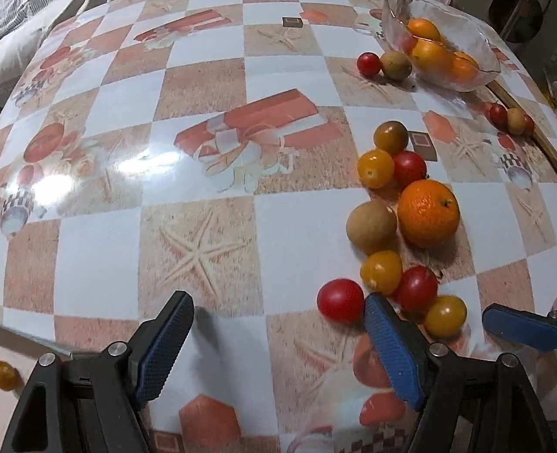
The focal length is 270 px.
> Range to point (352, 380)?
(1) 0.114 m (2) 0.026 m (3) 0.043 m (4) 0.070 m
(1)
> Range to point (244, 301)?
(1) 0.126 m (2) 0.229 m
(1)
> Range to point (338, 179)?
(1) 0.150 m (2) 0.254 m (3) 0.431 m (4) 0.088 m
(1)
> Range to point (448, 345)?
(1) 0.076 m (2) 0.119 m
(2)
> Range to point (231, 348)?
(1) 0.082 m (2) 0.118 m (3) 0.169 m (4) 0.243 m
(2)
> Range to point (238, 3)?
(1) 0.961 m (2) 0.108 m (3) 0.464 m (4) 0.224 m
(4)
